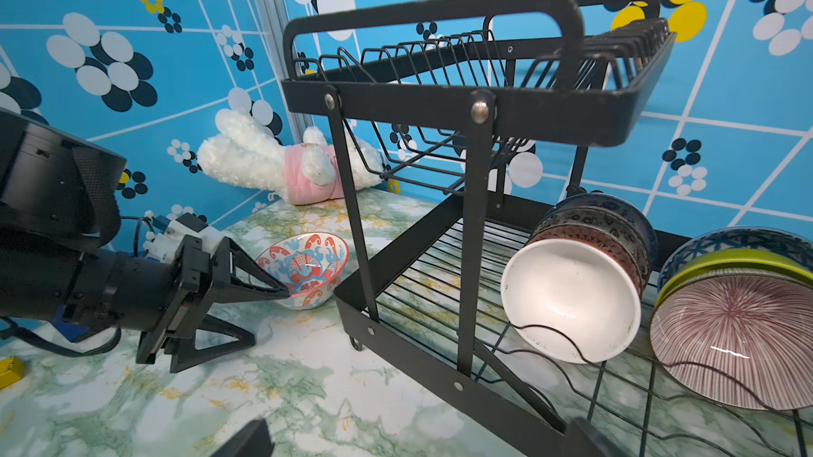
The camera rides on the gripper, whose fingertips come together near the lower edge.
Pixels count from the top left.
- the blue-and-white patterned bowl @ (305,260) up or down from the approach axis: Down.
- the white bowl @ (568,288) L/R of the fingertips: Right.
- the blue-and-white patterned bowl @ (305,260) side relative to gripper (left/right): Left.
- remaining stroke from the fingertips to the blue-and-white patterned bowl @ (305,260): 0.329 meters.
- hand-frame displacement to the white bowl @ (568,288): 0.160 meters right; 0.071 meters down; 0.205 meters forward.
